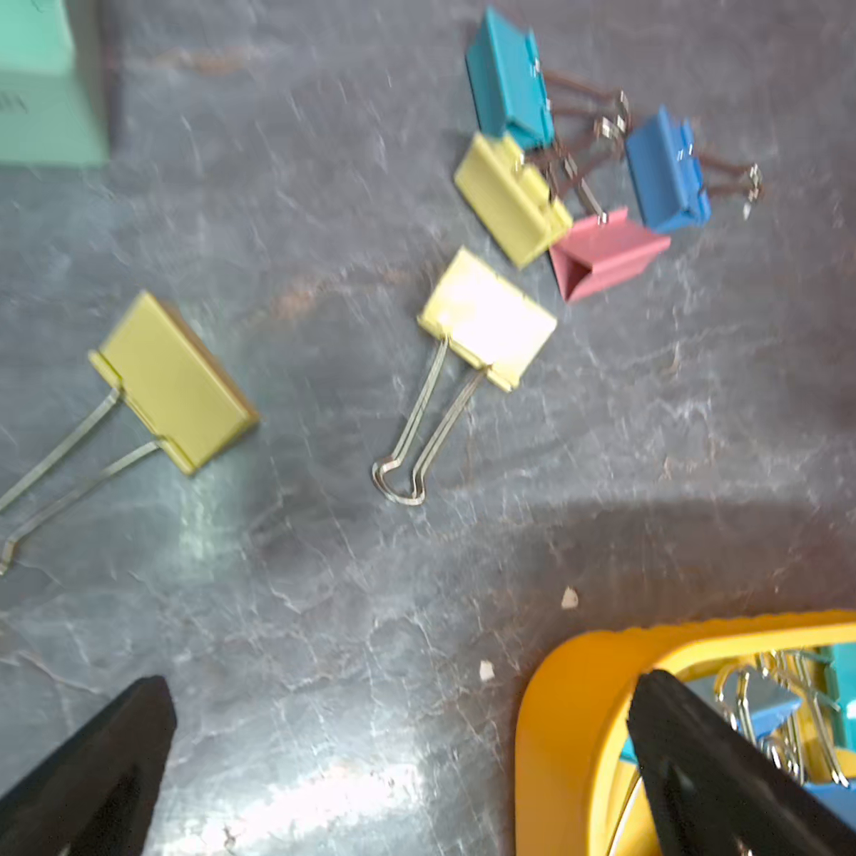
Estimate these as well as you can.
| finger alignment to the pink clip at (609,251) (millimeters) | 97 right; 54 up |
| vertical TCP jog to the yellow binder clip at (153,361) in wrist frame (millimeters) | 32 up |
| fingertip-to-yellow binder clip at (153,361) lateral offset (millimeters) | 85 left |
| the yellow binder clip at (153,361) approach-axis distance ahead of gripper (millimeters) | 92 |
| range to the pink clip at (609,251) (millimeters) | 224 |
